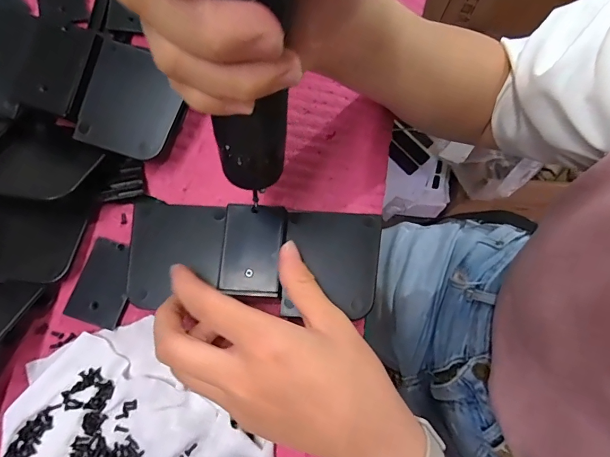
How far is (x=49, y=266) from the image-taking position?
279 mm

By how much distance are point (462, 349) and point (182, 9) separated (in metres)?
0.39

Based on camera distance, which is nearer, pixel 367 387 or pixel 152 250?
pixel 367 387

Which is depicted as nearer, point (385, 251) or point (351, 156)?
point (351, 156)

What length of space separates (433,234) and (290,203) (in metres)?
0.29

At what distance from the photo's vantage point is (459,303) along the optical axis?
0.42 metres

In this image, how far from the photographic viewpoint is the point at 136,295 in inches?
10.39

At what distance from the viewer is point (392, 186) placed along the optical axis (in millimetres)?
1013

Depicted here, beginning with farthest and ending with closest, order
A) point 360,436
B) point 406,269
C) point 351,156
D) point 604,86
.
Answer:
point 406,269
point 351,156
point 604,86
point 360,436

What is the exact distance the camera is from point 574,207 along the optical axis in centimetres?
26.3

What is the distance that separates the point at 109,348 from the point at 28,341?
0.182 ft

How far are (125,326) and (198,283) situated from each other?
8.5 centimetres

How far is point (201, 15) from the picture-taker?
11.9 cm

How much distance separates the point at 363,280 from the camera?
266 mm

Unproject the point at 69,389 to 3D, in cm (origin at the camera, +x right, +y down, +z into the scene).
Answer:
(-15.0, 10.3, 26.8)

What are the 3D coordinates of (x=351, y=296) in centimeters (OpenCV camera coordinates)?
(3.0, 4.4, 26.2)

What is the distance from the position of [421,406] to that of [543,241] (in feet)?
0.84

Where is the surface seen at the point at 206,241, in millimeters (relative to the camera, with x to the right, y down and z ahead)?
(-67, 9, 285)

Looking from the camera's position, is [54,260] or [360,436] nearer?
[360,436]

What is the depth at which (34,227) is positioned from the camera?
0.29 m

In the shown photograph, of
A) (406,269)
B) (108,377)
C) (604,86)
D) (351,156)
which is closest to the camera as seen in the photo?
(604,86)

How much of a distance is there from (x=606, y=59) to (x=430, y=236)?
317 millimetres

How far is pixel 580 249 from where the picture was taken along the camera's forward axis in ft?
0.81
